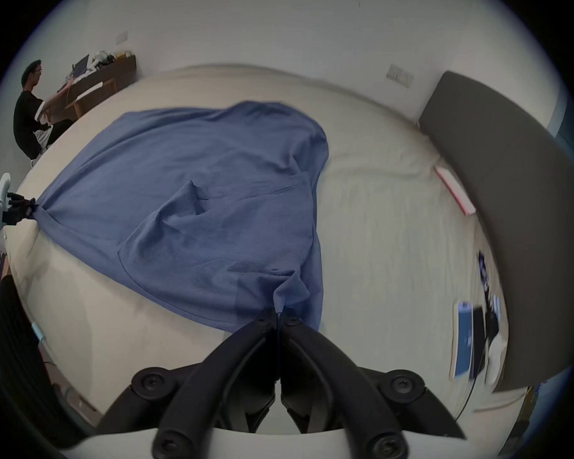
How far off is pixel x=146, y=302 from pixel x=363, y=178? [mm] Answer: 402 millimeters.
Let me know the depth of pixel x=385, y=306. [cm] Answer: 20.4 centimeters.
